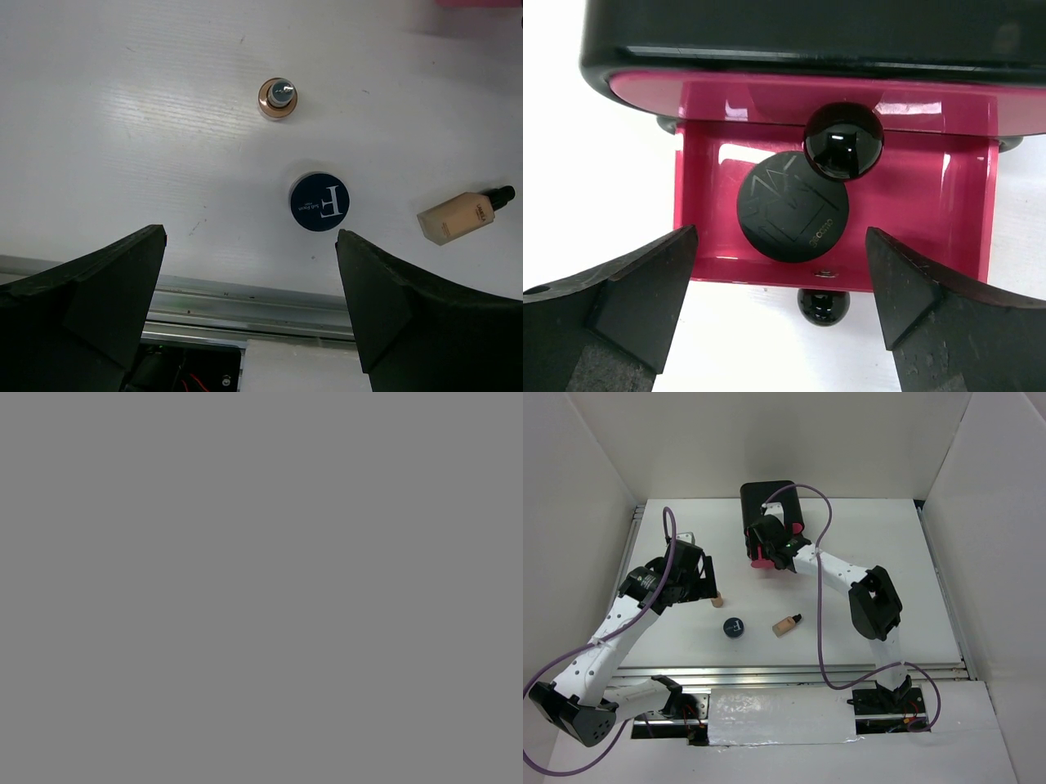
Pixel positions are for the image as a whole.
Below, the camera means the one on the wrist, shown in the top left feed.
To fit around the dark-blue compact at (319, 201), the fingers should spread 64 mm.
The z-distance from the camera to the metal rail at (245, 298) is 390 mm.
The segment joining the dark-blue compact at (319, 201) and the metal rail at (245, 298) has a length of 152 mm.
